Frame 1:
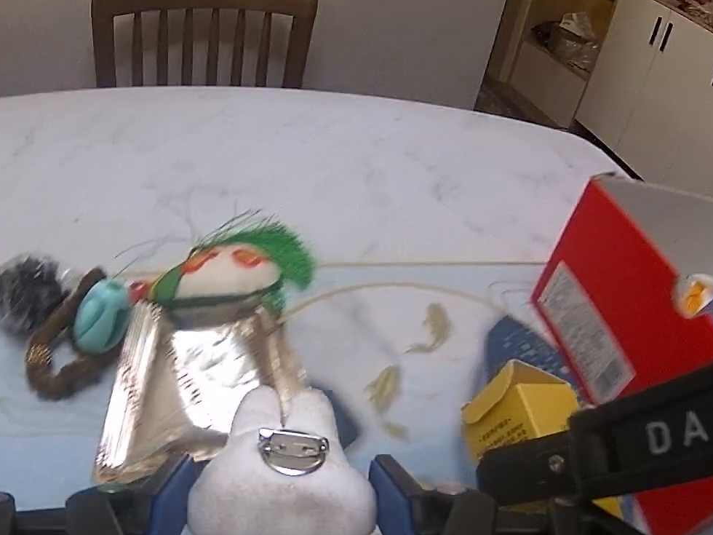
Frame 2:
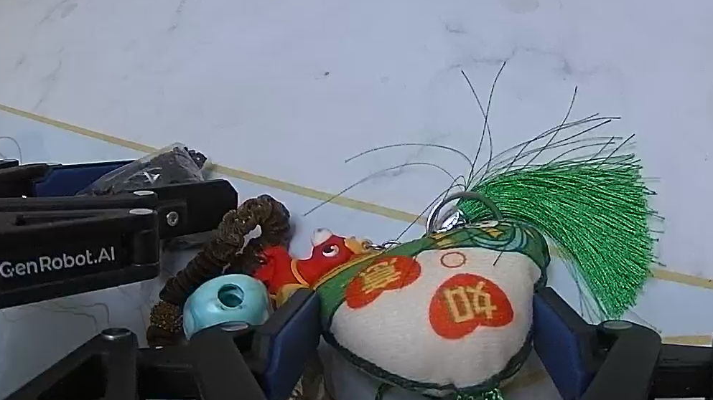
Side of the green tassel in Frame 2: right.
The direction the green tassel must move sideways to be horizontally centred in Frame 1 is right.
